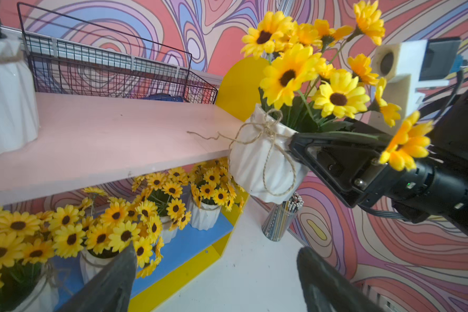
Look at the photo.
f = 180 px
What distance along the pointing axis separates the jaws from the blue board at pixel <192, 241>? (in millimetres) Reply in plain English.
233 mm.
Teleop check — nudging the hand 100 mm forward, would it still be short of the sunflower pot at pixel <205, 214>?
yes
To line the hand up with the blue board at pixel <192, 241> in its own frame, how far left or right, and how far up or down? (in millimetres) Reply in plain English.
To line the gripper up with the blue board at pixel <192, 241> in its own frame, it should move 55 mm left and 279 mm down.
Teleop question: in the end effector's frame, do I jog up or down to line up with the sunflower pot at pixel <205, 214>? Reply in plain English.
In the end effector's frame, pointing straight at the sunflower pot at pixel <205, 214> requires the gripper to move down.
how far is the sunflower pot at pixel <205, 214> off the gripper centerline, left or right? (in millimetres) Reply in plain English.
26 mm left to line up with the sunflower pot at pixel <205, 214>.
